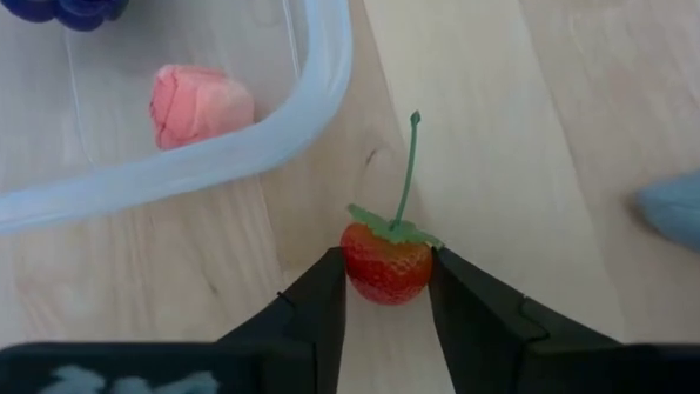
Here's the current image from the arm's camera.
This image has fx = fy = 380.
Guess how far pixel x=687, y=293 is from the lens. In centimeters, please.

9.8 cm

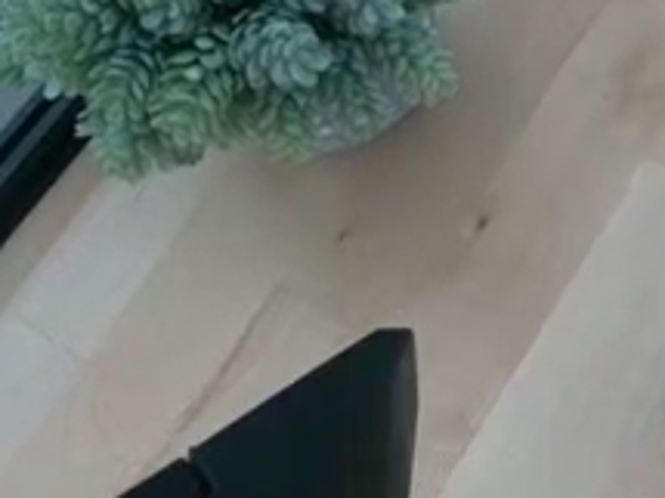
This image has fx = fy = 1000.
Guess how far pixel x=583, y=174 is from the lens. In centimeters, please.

34.0 cm

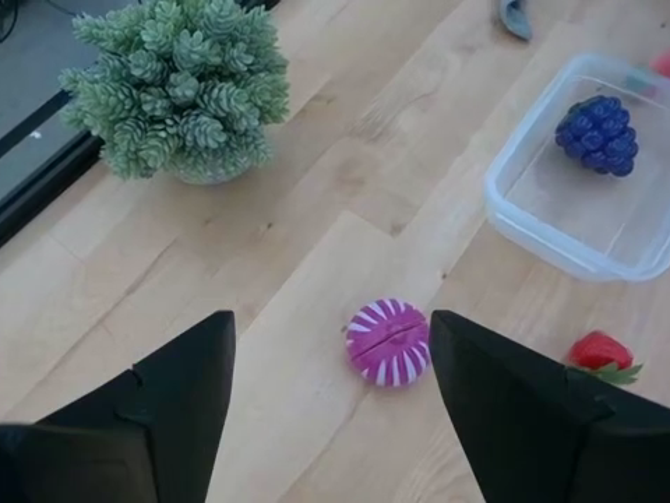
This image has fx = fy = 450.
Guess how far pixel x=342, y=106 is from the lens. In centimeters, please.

41.0 cm

